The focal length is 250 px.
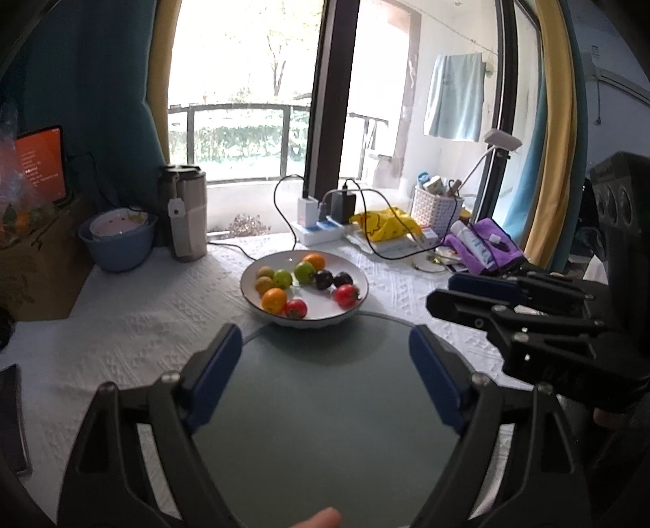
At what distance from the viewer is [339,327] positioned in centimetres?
30.6

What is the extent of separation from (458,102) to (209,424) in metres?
1.933

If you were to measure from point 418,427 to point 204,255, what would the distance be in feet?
1.396

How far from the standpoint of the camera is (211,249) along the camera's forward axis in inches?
17.53

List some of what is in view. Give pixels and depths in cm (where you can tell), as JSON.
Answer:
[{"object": "grey-green round board", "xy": [325, 406], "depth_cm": 20.9}, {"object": "steel tumbler", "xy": [187, 215], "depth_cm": 35.5}, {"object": "white plate", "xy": [358, 301]}, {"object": "blue bowl", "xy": [118, 244], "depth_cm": 29.2}]

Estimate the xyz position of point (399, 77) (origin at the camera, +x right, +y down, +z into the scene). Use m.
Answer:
(0.695, -1.682, 1.724)

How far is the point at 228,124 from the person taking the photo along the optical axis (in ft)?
5.096

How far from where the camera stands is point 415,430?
0.186 meters

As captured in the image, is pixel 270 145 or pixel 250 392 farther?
pixel 270 145

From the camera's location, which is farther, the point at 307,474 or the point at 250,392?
the point at 250,392

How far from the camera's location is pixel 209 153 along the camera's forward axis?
163.1cm

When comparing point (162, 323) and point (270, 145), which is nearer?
point (162, 323)

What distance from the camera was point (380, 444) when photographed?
0.174 meters

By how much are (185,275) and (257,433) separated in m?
0.283

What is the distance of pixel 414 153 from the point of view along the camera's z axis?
2.083 metres

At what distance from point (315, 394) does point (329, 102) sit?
21.79 inches

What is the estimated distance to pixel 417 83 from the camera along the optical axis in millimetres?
1722

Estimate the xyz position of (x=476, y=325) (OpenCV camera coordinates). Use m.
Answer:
(0.081, 0.033, 0.110)
